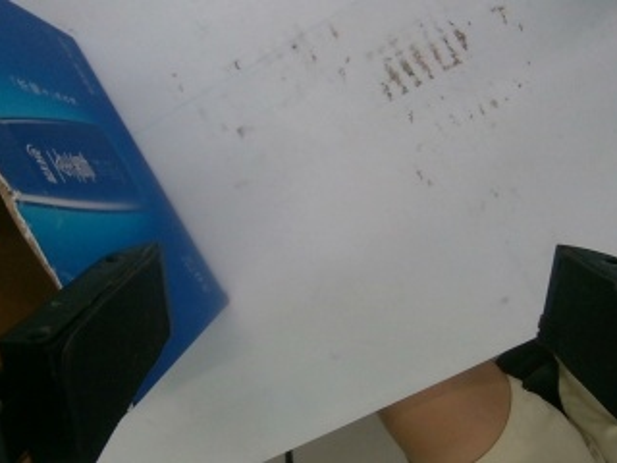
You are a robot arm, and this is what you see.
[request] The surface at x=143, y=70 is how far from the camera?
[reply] Roughly 33.1 cm from the viewpoint.
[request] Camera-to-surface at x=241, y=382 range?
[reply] 36.1 cm.
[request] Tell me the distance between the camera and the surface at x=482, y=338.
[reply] The camera is 34.4 cm from the surface at x=482, y=338.
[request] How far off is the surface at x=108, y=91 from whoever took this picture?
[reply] It's about 33.4 cm away.
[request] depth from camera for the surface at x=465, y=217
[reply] Its depth is about 33.1 cm.
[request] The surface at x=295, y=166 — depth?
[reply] Somewhere near 33.4 cm.
